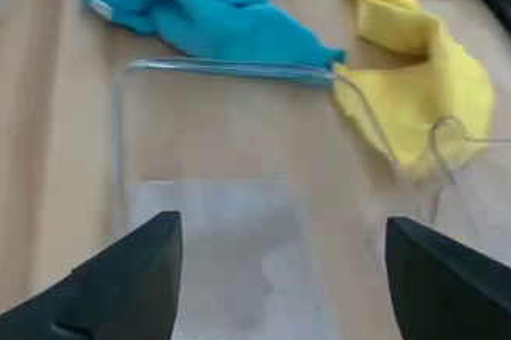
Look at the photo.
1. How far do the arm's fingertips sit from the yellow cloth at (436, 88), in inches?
approx. 14.7 in
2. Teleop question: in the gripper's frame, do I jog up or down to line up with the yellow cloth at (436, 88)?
down
